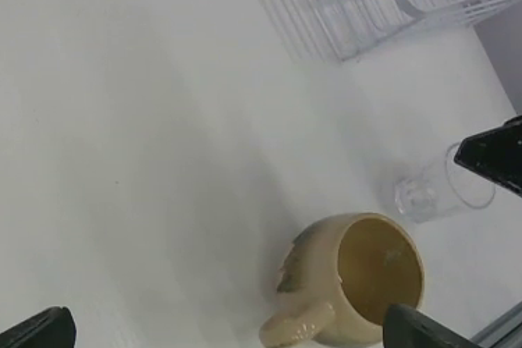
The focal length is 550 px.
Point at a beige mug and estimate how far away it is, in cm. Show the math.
Pixel: (352, 263)
Opposite edges: (279, 281), (423, 281)
Span in pixels = 423 - 279 = 144 px
True span: about 10.8 cm
Distance = focal length * true span / span in pixels = 550 * 10.8 / 144 = 41.2 cm
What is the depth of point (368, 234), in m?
0.410
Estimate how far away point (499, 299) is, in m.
0.568
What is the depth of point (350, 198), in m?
0.508
